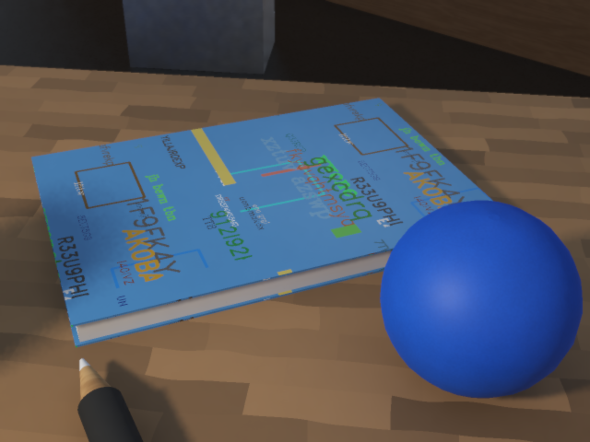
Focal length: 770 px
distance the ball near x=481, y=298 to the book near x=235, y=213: 15.2 centimeters
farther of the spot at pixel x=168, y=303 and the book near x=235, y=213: The book near x=235, y=213
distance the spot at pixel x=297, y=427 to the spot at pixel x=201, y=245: 10.3 centimeters
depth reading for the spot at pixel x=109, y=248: 34.3 centimeters
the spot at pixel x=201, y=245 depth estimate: 34.6 centimeters
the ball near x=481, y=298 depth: 24.7 centimeters
